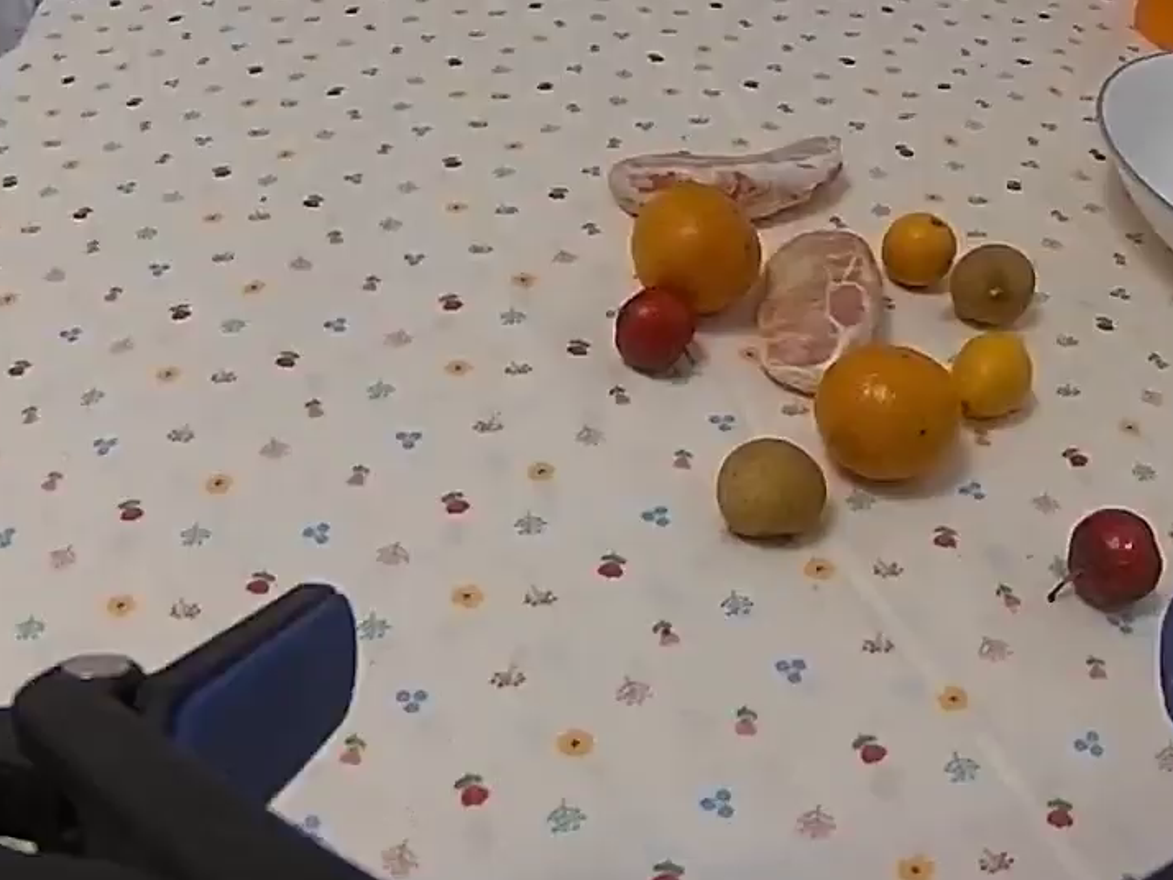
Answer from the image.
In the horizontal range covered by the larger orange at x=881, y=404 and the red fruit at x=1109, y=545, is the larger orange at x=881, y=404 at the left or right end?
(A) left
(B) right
A
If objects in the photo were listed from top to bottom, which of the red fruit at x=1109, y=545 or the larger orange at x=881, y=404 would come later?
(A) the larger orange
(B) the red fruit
B
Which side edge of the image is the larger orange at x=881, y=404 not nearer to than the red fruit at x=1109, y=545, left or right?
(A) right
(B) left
A
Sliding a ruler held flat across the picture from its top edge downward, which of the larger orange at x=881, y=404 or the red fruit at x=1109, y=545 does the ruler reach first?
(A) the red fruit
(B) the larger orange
B
